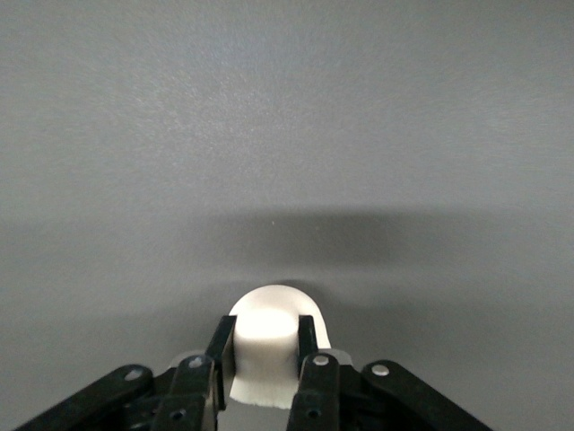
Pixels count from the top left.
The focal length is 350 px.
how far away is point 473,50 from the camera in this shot 18.1cm
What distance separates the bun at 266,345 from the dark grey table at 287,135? 10.5cm
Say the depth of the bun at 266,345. 14.3cm
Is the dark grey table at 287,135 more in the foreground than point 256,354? no
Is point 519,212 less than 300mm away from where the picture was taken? yes
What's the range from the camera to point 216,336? 14.1cm
